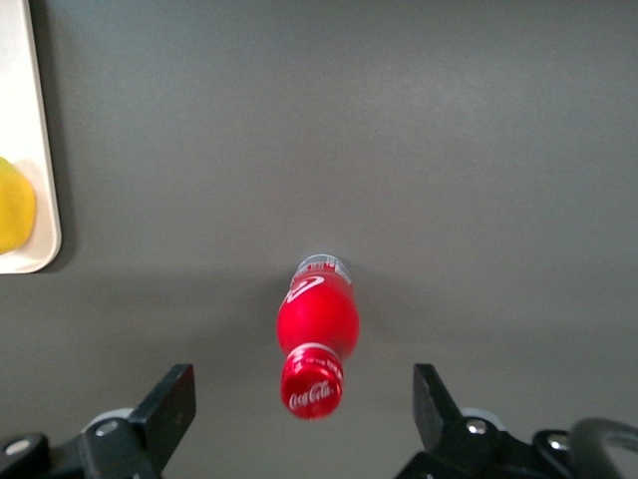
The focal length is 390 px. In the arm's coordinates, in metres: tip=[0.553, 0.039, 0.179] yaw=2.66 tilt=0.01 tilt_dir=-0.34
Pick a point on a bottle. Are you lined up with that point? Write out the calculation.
Bottle: at (317, 319)
Spot straight below the gripper: (300, 363)
Error right in the picture: about 0.007 m
Error up in the picture: about 0.005 m
Picture right, in the arm's axes = (cos(yaw), sin(yaw)) = (cos(2.66), sin(2.66)) = (-0.886, 0.463)
Picture up, in the arm's axes = (-sin(yaw), cos(yaw)) = (-0.463, -0.886)
Move = error right * picture right + error up * picture up = 0.007 * (-0.886, 0.463) + 0.005 * (-0.463, -0.886) = (-0.009, -0.001) m
Goal = tip + move = (0.553, 0.039) + (-0.009, -0.001) = (0.544, 0.038) m
Distance to move = sqrt((-0.009)^2 + (-0.001)^2) = 0.009 m
Lined up (within 0.02 m)? 0.009 < 0.02, so yes
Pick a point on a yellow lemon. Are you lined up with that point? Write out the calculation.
Yellow lemon: at (16, 190)
Spot straight below the gripper: (300, 363)
Error right in the picture: about -0.242 m
Error up in the picture: about 0.079 m
Picture right, in the arm's axes = (cos(yaw), sin(yaw)) = (cos(2.66), sin(2.66)) = (-0.886, 0.463)
Picture up, in the arm's axes = (-sin(yaw), cos(yaw)) = (-0.463, -0.886)
Move = error right * picture right + error up * picture up = -0.242 * (-0.886, 0.463) + 0.079 * (-0.463, -0.886) = (0.178, -0.182) m
Goal = tip + move = (0.553, 0.039) + (0.178, -0.182) = (0.731, -0.143) m
Distance to move = sqrt(0.178^2 + (-0.182)^2) = 0.255 m
Lined up (within 0.02 m)? 0.255 >= 0.02, so no
